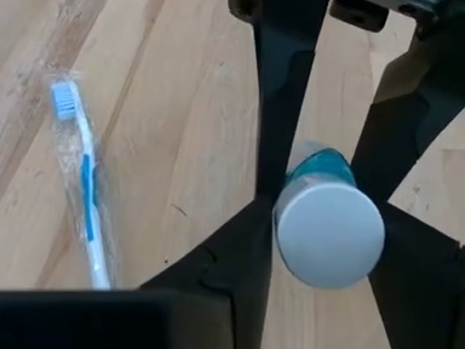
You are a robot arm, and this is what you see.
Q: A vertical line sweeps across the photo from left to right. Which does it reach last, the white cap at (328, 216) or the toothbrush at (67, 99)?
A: the white cap
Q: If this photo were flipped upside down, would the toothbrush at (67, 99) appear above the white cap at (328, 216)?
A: no
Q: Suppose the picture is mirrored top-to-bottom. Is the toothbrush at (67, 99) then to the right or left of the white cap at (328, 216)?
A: left
